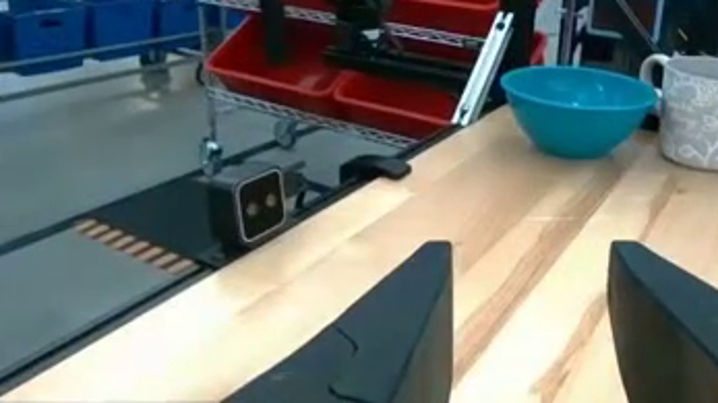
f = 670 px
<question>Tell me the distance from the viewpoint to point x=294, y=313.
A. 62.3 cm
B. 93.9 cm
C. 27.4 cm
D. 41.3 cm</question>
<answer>D</answer>
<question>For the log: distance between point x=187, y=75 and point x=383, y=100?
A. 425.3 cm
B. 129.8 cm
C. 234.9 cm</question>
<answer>C</answer>
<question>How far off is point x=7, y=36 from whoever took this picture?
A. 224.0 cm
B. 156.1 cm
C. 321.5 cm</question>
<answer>C</answer>
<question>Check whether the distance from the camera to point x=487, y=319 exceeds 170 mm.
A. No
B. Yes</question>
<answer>B</answer>
